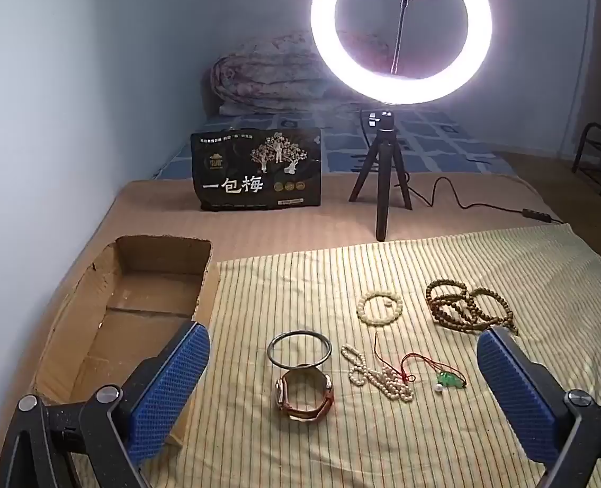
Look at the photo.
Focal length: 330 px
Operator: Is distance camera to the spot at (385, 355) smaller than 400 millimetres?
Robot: yep
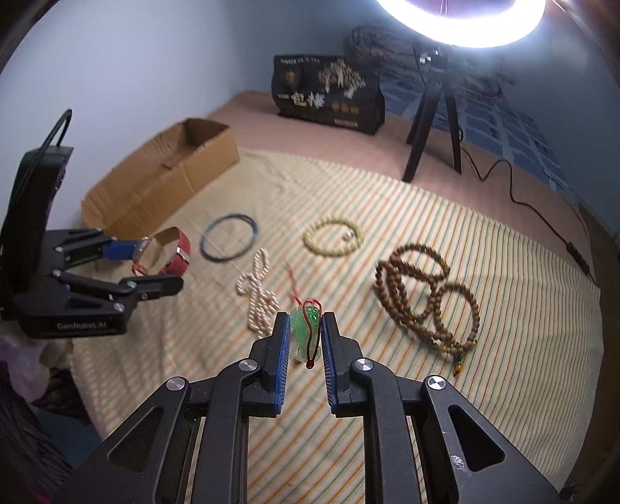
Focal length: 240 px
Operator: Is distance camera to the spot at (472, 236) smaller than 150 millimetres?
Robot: nope
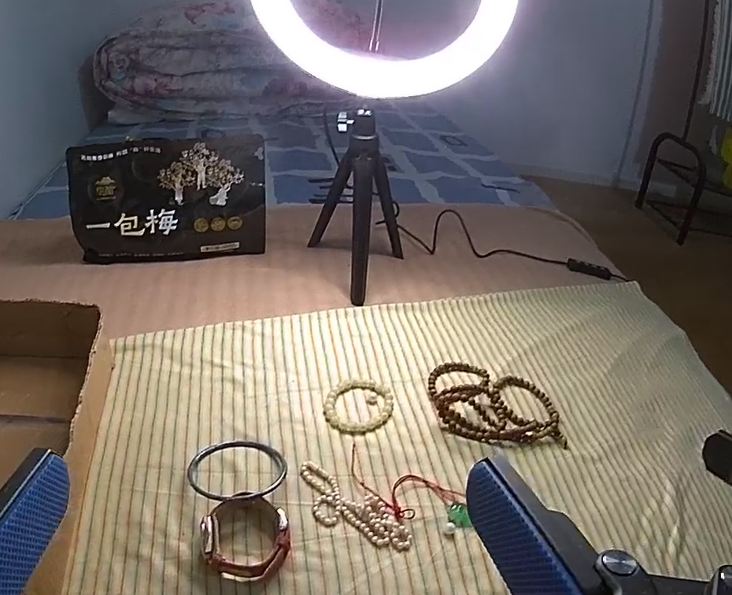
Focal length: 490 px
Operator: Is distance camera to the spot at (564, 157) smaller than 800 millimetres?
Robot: nope
